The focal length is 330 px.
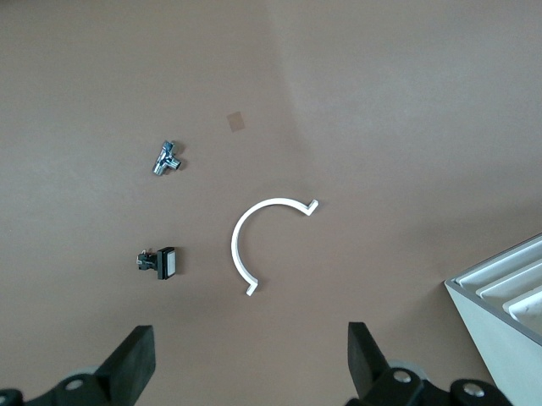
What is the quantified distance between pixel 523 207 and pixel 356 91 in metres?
0.354

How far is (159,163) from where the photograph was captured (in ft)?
1.804

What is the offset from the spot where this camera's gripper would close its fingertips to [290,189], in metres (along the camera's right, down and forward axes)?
(0.038, -0.091, 0.400)

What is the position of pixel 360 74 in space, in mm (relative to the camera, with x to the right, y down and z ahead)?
(144, -221, 544)

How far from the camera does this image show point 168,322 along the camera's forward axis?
59.0cm

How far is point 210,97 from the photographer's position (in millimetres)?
550

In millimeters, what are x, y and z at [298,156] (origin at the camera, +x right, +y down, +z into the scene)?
(42, -86, 558)

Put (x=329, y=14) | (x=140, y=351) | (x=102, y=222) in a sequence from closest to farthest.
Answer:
(x=140, y=351) → (x=329, y=14) → (x=102, y=222)

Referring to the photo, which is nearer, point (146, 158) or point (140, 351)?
point (140, 351)

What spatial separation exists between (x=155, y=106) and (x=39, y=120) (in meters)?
0.201

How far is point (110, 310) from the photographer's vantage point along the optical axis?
23.16 inches

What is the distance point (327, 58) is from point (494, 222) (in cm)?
40.2

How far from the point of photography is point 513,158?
0.556 metres

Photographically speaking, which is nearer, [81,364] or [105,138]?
[105,138]

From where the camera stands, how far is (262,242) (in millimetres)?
574

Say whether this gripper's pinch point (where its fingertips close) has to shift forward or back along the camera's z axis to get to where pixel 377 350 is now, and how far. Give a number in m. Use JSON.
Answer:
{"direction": "back", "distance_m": 0.041}

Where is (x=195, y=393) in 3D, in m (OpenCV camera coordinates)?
(-0.145, 0.347, 0.603)

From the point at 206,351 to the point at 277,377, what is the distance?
0.139 meters

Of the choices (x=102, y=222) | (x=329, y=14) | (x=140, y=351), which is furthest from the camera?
(x=102, y=222)

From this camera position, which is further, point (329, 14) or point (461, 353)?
point (461, 353)

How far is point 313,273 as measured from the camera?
0.579 metres

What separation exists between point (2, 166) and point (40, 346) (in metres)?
0.330

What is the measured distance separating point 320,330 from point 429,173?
13.19 inches

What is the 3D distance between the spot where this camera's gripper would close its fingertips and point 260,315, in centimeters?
44.3

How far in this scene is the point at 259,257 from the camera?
576 millimetres

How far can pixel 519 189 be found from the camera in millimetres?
561

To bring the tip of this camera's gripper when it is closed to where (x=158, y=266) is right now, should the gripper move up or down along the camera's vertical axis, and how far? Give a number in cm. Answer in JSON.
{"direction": "down", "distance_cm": 3.7}
